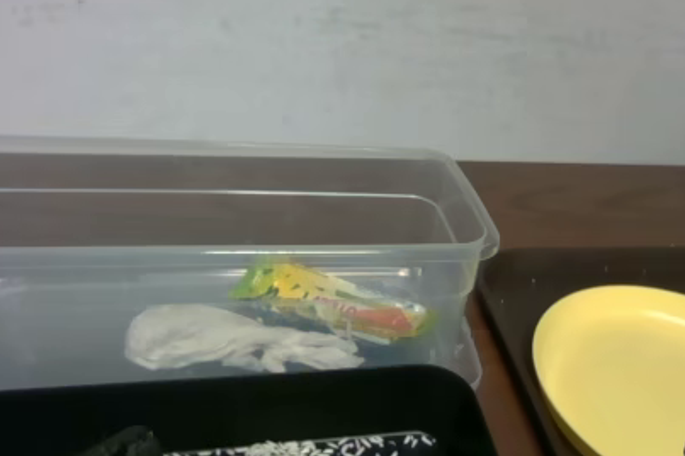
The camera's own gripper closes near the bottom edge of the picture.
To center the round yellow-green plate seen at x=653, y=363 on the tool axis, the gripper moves 152 mm to the right and 150 mm down.
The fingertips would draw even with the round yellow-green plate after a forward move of 223 mm.
